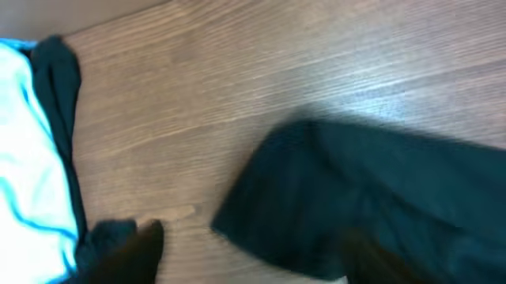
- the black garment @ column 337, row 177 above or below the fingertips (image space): above
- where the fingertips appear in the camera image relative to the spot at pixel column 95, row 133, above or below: below
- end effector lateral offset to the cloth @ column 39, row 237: 26 centimetres left
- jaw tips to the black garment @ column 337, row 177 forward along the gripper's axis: 16 centimetres
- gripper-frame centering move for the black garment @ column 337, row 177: 9 centimetres right, 8 centimetres down
